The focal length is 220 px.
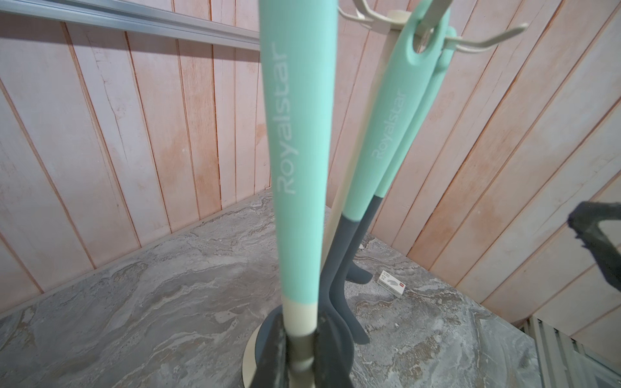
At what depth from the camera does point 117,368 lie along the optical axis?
0.963ft

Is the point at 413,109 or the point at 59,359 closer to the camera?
the point at 413,109

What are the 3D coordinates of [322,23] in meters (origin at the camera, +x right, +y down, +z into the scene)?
(0.003, -0.026, 0.035)

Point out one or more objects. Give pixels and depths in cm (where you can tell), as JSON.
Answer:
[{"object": "teal handle", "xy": [295, 134]}, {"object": "small white box", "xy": [392, 283], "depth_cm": 47.6}]

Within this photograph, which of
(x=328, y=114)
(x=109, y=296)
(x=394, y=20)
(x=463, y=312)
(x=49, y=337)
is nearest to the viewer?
(x=328, y=114)

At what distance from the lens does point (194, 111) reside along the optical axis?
0.433 m

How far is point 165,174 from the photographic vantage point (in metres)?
0.438

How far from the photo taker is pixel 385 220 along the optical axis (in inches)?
25.62

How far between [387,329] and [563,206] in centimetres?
40.6

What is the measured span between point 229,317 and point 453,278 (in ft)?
1.865

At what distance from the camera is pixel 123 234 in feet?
1.383

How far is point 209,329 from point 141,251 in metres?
0.217

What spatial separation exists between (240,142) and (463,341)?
0.630 meters

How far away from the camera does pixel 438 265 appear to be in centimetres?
59.5

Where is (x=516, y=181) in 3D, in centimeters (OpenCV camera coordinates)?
(43.7, -3.3, 44.9)

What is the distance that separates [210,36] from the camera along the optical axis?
0.370 meters

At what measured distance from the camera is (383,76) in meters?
0.107

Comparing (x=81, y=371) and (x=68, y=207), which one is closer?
(x=81, y=371)
